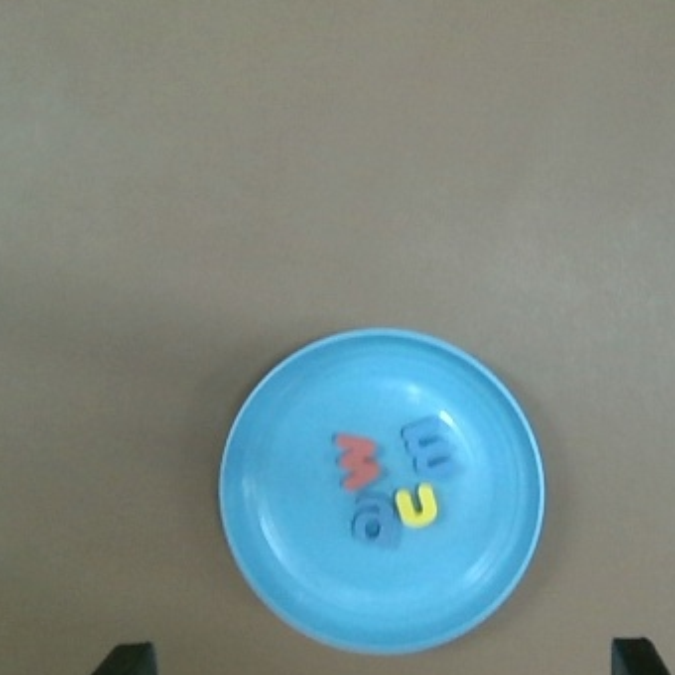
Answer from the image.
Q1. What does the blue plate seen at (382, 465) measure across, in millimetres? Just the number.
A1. 195

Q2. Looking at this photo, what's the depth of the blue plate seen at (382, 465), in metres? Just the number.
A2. 0.481

